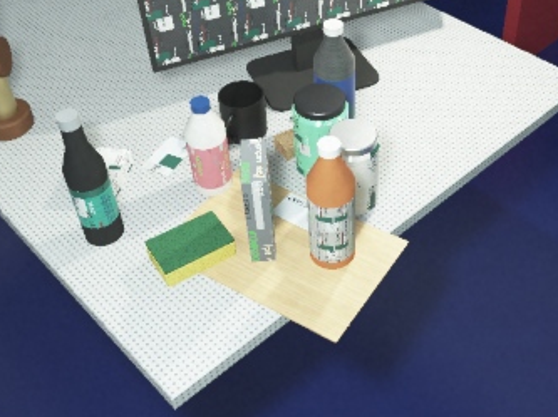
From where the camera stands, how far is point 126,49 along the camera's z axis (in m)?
1.565

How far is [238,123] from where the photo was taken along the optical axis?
4.272 feet

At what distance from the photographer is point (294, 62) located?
145.9 cm

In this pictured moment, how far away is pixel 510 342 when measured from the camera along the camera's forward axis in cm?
179.0

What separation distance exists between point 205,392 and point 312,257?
2.436ft

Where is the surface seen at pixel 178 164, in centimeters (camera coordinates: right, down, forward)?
(-16.8, -7.3, 131.2)

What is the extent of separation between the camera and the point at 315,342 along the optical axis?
1.831 meters

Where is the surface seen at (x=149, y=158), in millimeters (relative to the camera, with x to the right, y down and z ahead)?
(-218, -86, 1327)

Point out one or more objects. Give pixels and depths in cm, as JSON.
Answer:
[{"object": "sponge", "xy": [190, 248], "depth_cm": 112.7}, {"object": "card", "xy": [166, 156], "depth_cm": 132.7}, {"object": "bottle", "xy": [208, 149], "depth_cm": 118.1}, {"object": "jar", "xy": [315, 119], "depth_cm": 116.1}]

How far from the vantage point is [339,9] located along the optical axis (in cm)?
138.3

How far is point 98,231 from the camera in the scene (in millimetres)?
1172

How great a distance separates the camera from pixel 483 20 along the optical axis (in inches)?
107.43

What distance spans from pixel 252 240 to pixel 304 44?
0.471 metres
